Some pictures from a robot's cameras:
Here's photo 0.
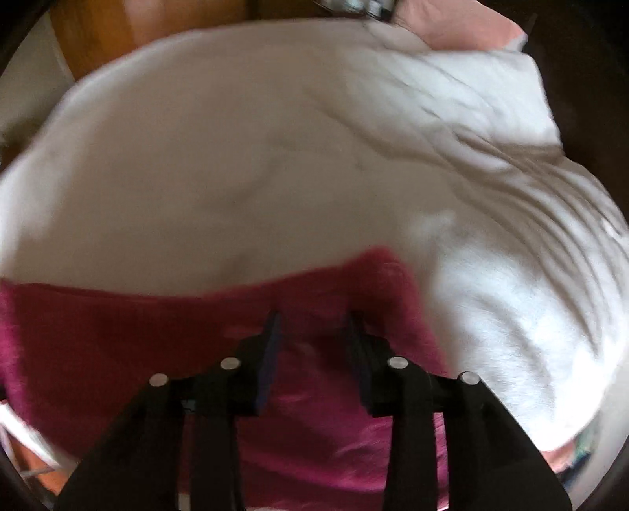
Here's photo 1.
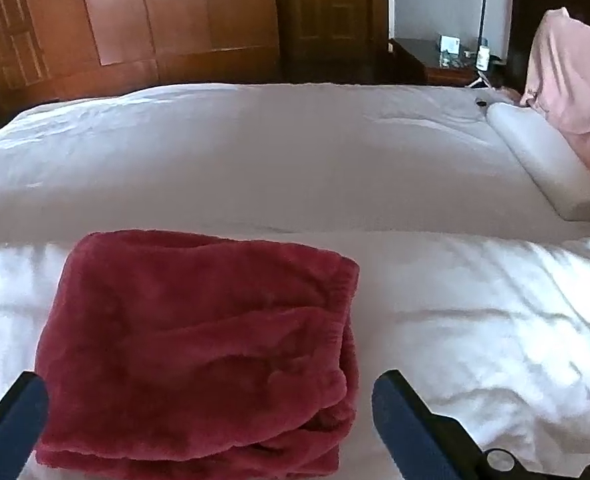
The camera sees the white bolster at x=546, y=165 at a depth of 93 cm.
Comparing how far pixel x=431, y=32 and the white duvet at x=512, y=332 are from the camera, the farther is pixel x=431, y=32.
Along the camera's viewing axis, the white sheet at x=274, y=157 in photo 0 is 25 cm out.
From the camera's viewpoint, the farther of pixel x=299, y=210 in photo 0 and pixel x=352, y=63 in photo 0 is pixel x=352, y=63 in photo 0.
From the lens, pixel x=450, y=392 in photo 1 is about 40 cm away.
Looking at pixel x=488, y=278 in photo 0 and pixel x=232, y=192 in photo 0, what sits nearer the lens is pixel x=488, y=278 in photo 0.
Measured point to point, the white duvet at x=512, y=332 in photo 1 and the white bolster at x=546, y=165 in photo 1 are 71 cm apart.
